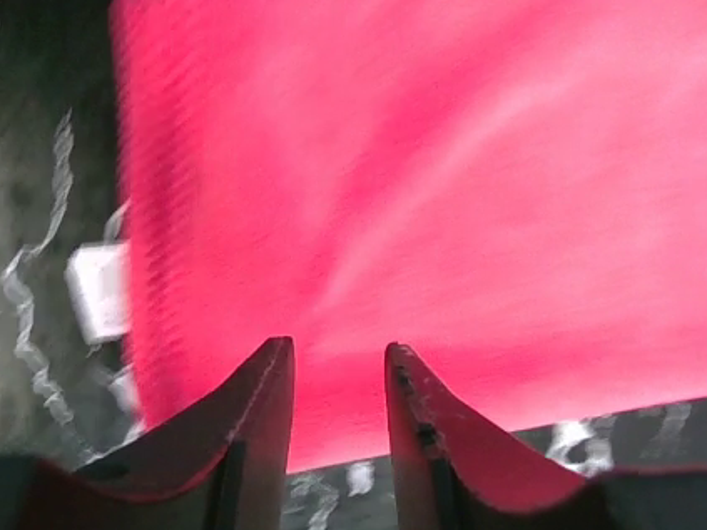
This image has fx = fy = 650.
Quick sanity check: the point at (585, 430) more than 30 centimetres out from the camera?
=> no
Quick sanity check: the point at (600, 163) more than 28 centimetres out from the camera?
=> no
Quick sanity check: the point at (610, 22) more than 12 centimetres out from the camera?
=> yes
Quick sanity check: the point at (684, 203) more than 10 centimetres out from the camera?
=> yes
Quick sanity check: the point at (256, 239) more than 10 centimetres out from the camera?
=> yes
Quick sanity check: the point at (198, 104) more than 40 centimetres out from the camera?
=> no
